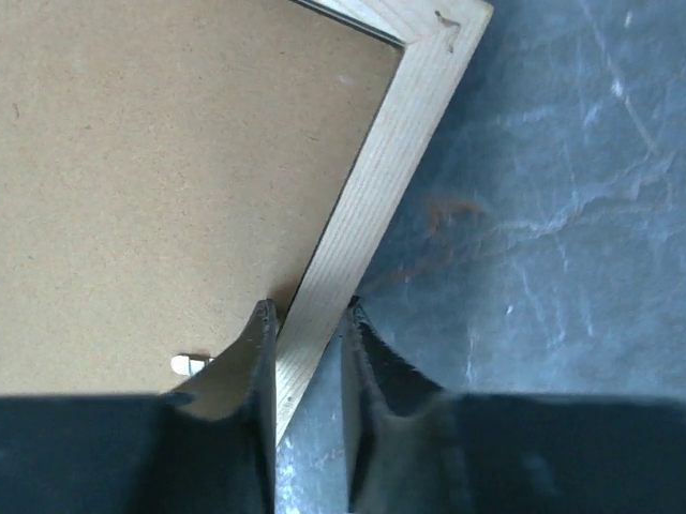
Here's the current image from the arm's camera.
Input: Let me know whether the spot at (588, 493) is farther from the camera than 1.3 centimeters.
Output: yes
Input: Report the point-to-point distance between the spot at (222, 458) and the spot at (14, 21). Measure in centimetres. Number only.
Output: 15.6
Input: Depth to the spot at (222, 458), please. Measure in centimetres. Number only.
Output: 5.0
